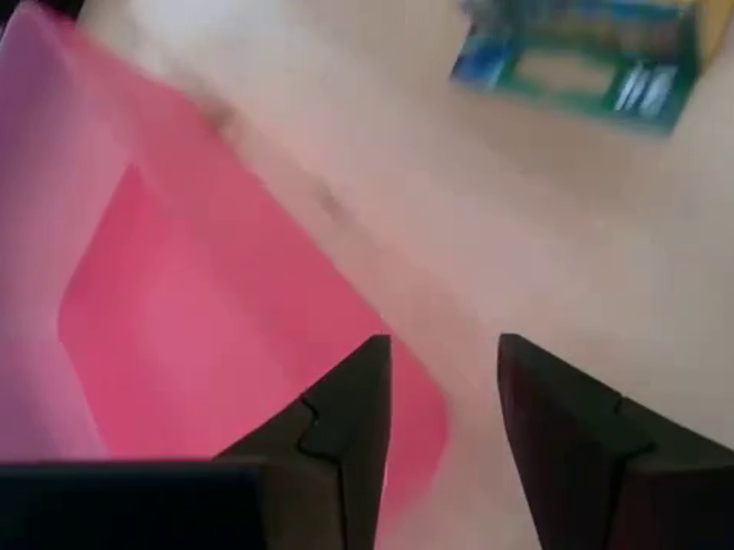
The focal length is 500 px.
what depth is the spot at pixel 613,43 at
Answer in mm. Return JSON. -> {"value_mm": 128}
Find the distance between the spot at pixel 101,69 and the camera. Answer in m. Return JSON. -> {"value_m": 0.22}
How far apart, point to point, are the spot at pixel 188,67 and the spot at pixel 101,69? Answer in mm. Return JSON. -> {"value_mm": 49}
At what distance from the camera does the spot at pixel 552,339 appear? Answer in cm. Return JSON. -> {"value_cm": 13}
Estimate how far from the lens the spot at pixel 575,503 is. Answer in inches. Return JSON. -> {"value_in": 3}
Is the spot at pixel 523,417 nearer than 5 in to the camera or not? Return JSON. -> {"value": true}
